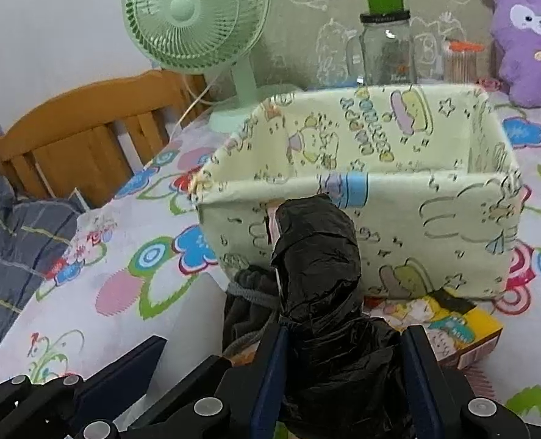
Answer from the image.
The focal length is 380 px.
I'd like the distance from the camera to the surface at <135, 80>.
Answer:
I'd say 75.1 cm.
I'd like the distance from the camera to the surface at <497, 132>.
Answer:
I'd say 19.9 cm.
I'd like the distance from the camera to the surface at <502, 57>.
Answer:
I'd say 46.4 cm.
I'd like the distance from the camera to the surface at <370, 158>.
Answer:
I'd say 33.3 cm.
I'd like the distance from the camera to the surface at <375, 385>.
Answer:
I'd say 10.5 cm.
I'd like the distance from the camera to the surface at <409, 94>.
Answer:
I'd say 29.0 cm.
